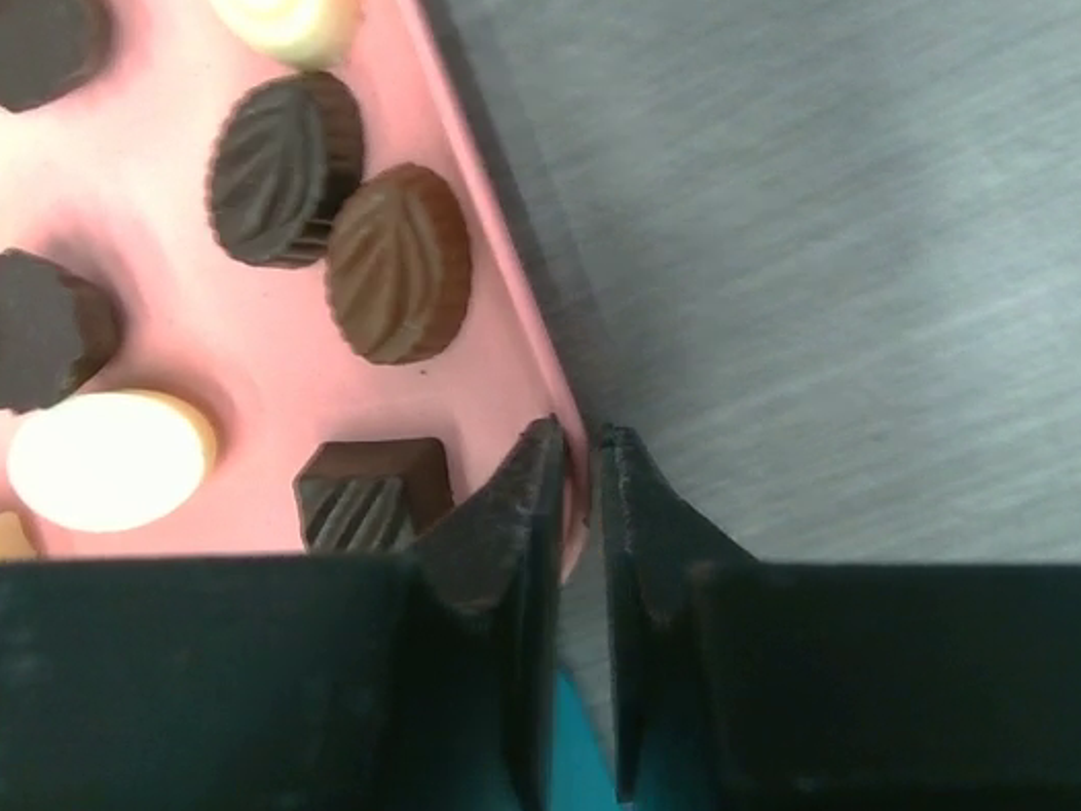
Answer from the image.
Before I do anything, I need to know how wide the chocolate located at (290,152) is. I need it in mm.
26 mm
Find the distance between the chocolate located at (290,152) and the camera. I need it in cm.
13.5 cm
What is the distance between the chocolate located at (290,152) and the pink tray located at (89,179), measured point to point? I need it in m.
0.049 m
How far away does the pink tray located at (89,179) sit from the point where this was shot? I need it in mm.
152 mm
